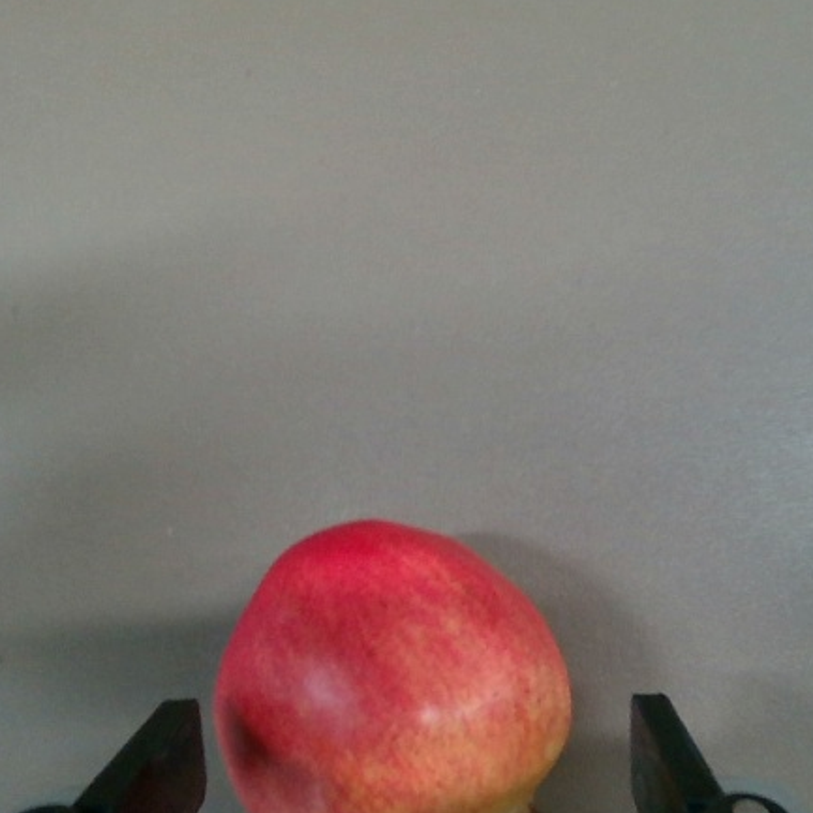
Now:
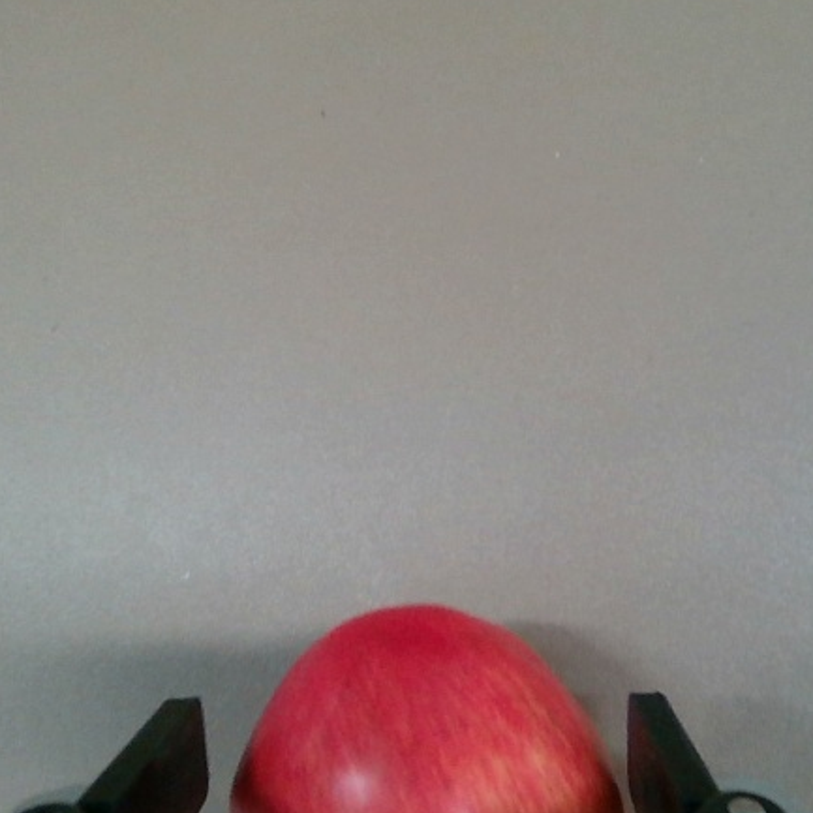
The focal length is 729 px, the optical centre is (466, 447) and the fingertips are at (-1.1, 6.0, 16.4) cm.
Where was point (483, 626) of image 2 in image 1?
[414, 531]
